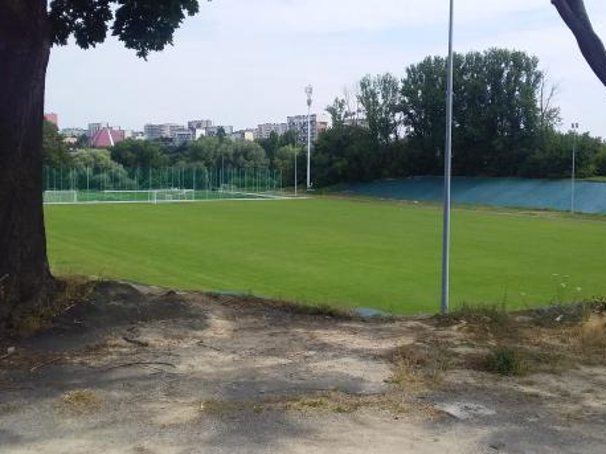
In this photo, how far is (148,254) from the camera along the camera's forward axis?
1262 inches

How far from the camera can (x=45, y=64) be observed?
910 cm

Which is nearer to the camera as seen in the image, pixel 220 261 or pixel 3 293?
pixel 3 293

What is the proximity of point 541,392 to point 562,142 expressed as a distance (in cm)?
7708

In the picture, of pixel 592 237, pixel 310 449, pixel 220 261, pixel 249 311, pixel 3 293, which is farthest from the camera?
pixel 592 237

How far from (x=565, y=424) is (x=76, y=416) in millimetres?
3908

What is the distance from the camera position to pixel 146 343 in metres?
8.22

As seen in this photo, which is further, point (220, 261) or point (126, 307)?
point (220, 261)

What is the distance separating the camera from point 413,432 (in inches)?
223

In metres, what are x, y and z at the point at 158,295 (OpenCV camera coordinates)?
(-1.93, 0.92, 10.02)

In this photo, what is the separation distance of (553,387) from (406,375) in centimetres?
138

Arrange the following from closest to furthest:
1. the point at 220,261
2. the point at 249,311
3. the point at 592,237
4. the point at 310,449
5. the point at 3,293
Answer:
the point at 310,449 → the point at 3,293 → the point at 249,311 → the point at 220,261 → the point at 592,237

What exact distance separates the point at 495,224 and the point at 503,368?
144 ft

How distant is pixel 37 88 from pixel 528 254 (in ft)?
91.8

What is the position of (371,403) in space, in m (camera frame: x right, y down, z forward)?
(0.58, 1.49, 6.35)

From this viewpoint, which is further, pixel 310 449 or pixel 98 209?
pixel 98 209

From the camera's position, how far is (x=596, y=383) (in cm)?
717

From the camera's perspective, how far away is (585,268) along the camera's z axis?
29.5m

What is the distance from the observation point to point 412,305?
2111cm

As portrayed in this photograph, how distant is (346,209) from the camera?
204ft

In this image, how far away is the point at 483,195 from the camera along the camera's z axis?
76.5 meters

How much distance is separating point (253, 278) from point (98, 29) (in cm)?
1530

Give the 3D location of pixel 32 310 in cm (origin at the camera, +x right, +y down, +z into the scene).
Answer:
(-307, 94, 856)
